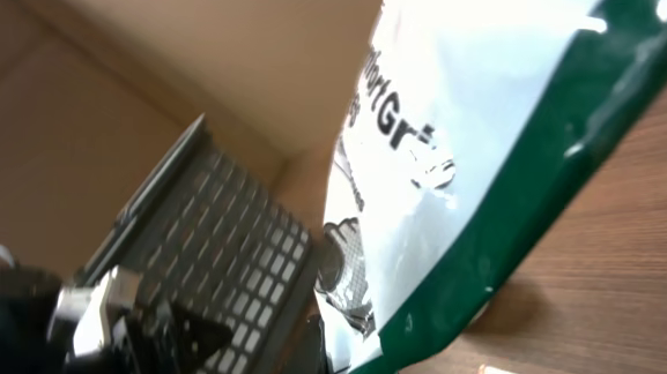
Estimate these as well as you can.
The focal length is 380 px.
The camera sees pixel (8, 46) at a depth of 82.6 cm.
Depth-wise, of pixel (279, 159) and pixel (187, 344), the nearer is pixel (187, 344).
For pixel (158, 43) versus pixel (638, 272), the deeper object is pixel (158, 43).
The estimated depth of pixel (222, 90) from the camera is 96.1 cm.
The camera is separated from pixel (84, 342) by 30.2 cm.
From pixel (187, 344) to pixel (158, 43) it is 81.1 cm.
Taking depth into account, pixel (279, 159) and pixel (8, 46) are 65.4 cm apart.
